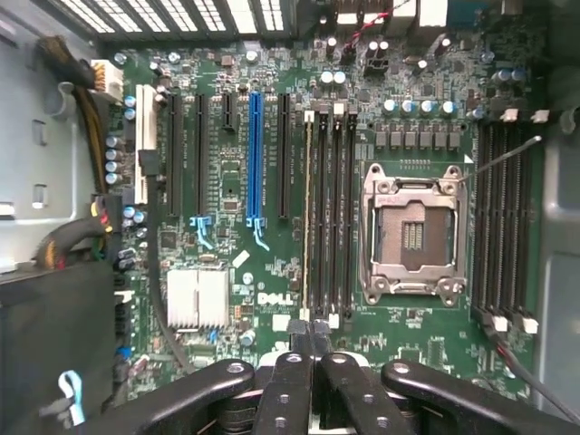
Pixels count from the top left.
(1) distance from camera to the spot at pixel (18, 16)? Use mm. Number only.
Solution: 198
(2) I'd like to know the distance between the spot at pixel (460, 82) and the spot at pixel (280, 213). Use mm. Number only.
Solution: 162
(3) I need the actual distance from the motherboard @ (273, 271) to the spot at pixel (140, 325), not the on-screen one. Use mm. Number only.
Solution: 113
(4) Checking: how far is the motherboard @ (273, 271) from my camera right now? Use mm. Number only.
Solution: 269
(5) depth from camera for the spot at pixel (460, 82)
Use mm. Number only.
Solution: 257
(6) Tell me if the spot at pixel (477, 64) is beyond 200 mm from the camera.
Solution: Yes.
